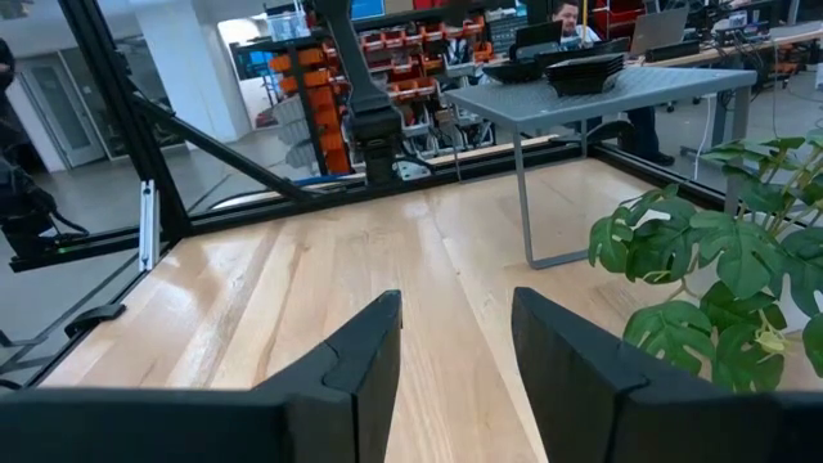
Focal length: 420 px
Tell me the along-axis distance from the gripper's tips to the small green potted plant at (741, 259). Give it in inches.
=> Around 4.4 in
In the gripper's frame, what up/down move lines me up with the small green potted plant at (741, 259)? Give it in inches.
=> 1.5 in down
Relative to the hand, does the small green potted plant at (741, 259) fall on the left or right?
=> Right
